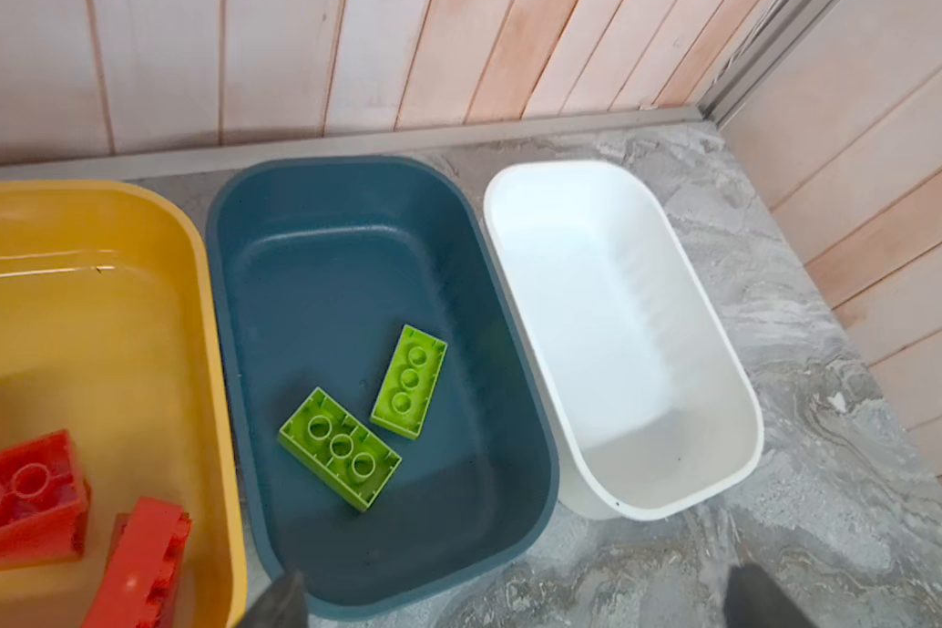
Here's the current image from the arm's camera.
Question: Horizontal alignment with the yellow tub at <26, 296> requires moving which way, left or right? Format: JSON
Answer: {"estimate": "left"}

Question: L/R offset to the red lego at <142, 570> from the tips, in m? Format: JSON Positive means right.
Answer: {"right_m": -0.156}

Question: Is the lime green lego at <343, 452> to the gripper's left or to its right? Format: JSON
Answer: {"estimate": "left"}

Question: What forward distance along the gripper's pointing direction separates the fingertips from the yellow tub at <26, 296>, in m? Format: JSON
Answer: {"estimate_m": 0.223}

